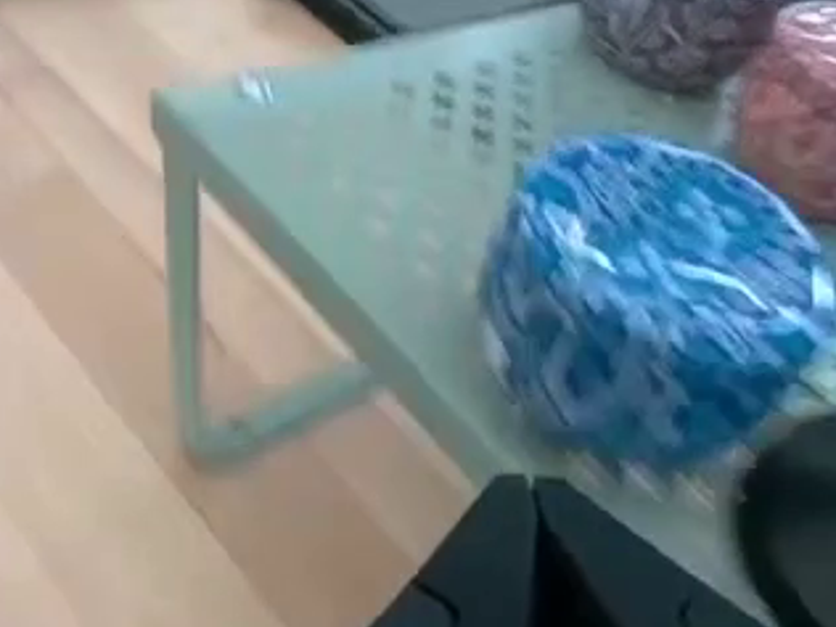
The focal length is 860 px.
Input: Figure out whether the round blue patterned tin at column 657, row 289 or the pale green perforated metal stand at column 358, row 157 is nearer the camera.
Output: round blue patterned tin
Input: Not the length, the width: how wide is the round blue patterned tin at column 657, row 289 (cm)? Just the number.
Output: 5.8
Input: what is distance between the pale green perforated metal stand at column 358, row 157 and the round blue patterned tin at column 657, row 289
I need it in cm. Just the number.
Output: 9.3
